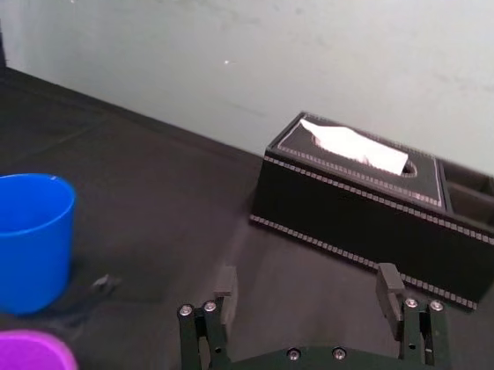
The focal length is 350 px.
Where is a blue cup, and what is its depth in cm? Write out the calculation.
Pixel: (36, 200)
Edge pixels: (37, 174), (37, 310)
Size in pixels = 310 - 174 = 136 px
Actual size ≈ 9.6 cm
Distance = focal length × actual size / size in pixels = 350 × 9.6 / 136 = 24.7 cm
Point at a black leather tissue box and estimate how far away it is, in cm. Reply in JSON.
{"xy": [437, 220], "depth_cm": 30.4}
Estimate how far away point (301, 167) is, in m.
0.326
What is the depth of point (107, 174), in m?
0.395
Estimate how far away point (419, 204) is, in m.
0.304
